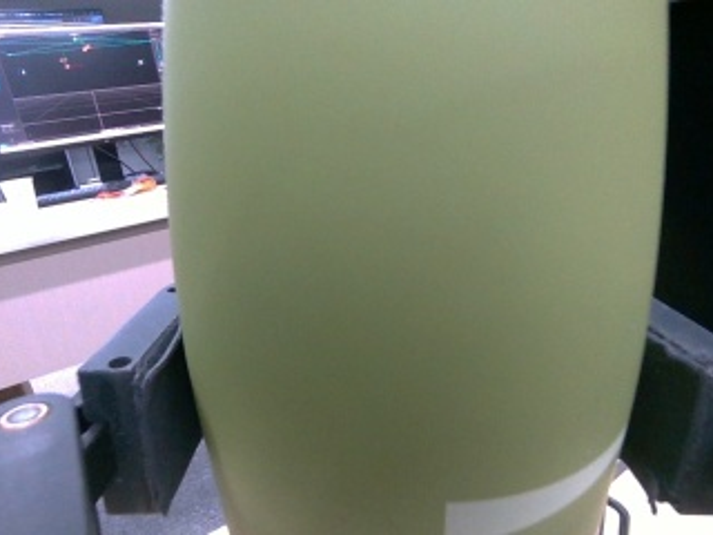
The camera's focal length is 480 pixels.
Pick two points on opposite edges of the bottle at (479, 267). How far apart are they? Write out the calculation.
True span ≈ 6.2 cm
Edge pixels: (174, 267), (653, 267)
Apparent span = 653 - 174 = 479 px
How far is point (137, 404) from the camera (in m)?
0.068
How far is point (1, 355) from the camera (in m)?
1.263
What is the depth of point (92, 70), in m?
1.549
